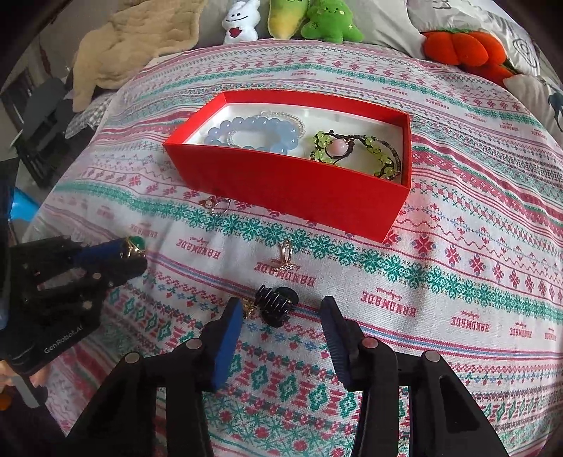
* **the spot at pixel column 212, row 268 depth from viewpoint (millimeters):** 149
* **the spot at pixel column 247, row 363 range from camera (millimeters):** 116
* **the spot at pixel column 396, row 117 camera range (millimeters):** 133
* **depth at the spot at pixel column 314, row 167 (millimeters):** 109
